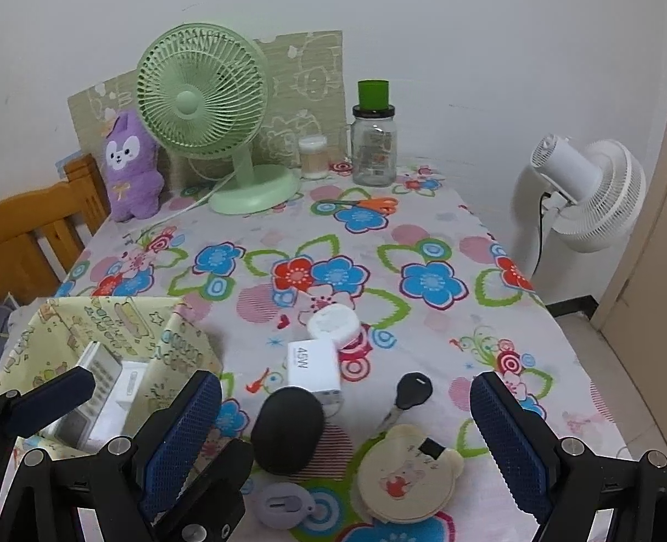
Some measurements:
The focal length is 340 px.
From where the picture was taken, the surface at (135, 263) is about 0.475 m away.
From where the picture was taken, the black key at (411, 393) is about 0.279 m away.
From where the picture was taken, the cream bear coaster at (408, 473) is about 0.217 m away.
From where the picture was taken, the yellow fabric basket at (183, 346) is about 0.244 m away.
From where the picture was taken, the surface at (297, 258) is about 0.446 m away.
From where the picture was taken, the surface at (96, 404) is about 0.263 m away.
